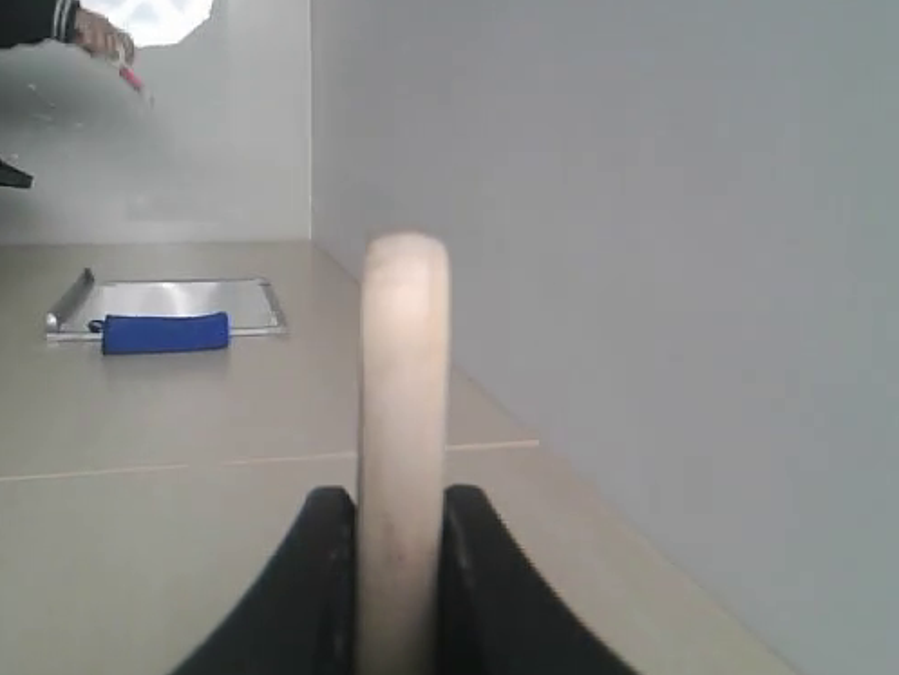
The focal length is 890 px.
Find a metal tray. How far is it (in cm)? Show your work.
Pixel: (91, 299)
Edge pixels: (55, 304), (277, 304)
Size in pixels = 277 - 55 = 222 px
Physical size ~ 31.2 cm
Depth = focal length * physical size / size in pixels = 890 * 31.2 / 222 = 125.1 cm
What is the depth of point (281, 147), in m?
2.04
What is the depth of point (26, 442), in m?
0.77
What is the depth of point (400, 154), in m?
1.26
